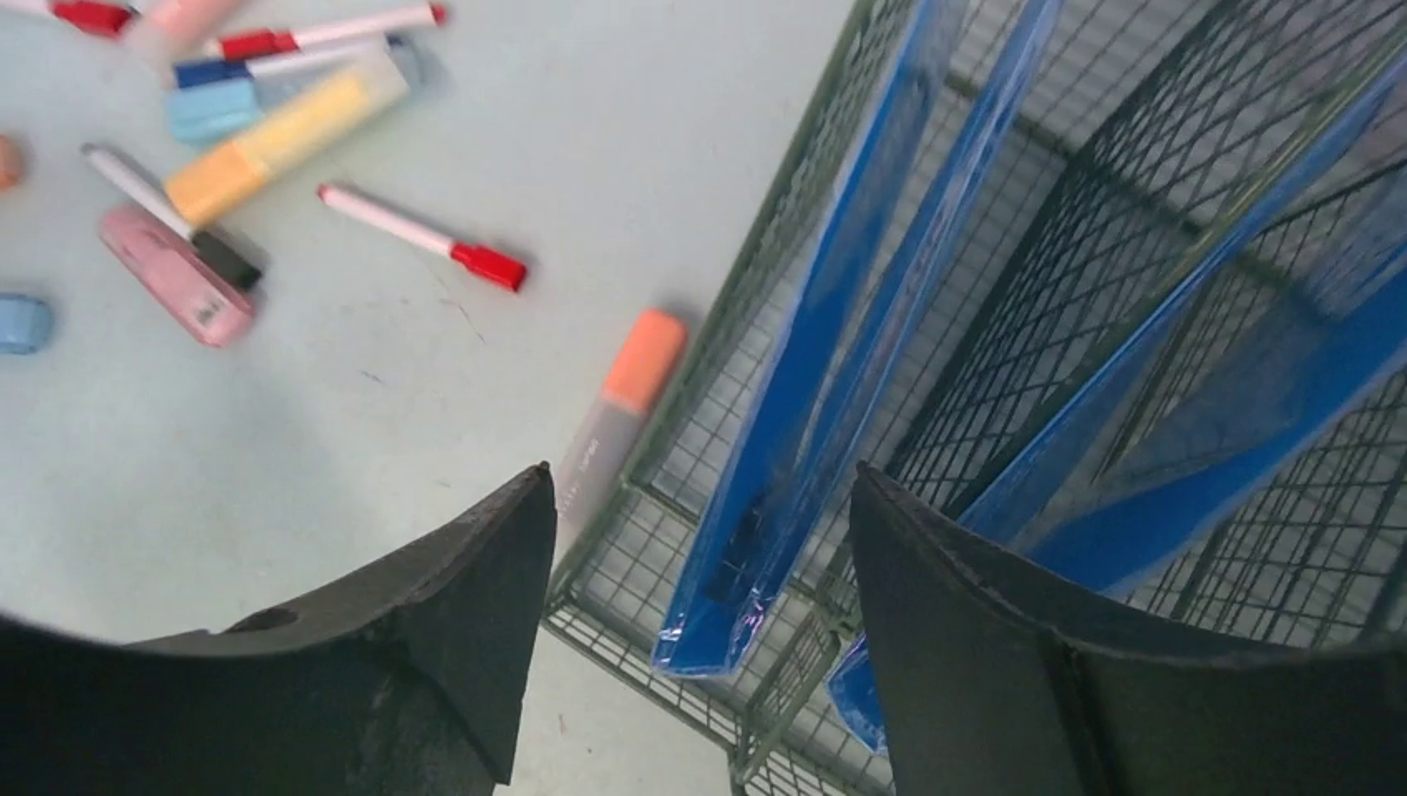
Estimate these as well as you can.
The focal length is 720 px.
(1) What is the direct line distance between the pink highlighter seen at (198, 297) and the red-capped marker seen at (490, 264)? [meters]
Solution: About 0.131 meters apart.
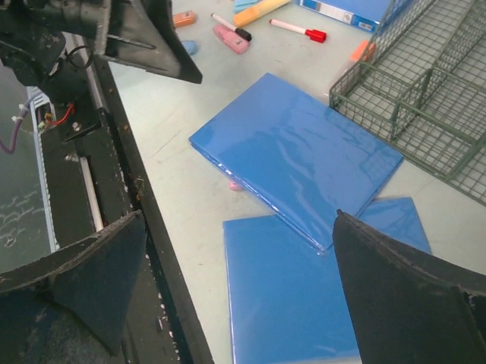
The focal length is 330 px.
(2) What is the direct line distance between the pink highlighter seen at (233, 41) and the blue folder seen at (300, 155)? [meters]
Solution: About 0.257 meters apart.
